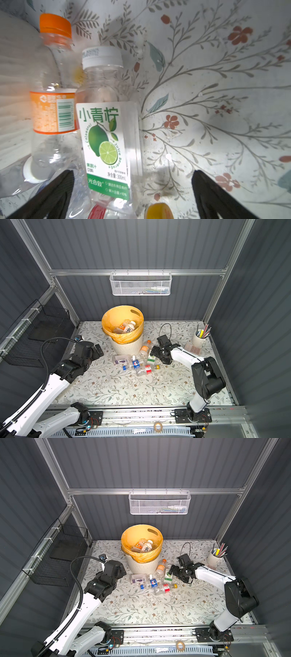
up-down alignment to the white-capped lime-label bottle near [106, 136], tool frame - 9 mm up
horizontal and vertical gripper correction for the orange-capped bottle near [51, 110] - 82 mm left, 28 mm up
the white-capped lime-label bottle near [106, 136] depth along approach from the gripper tips - 34 mm
